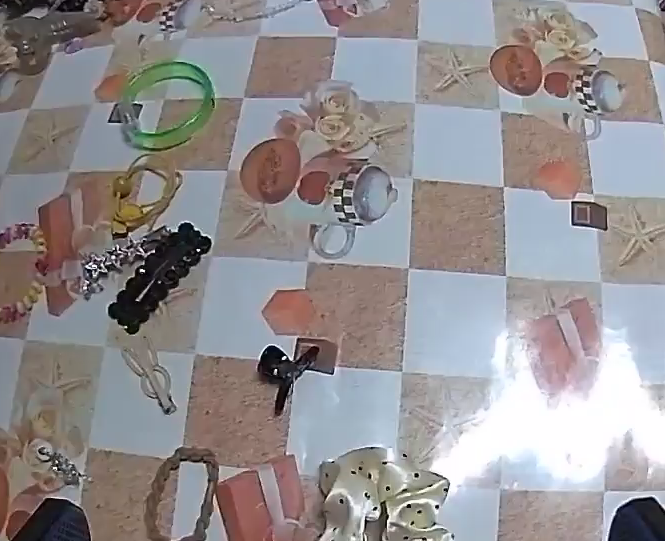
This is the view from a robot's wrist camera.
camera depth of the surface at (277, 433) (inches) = 13.9
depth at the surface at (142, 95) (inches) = 18.2
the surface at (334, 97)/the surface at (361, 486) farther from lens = surface at (334, 97)
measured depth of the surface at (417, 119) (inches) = 17.1
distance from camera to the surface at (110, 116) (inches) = 18.0
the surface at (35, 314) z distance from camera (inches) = 15.6
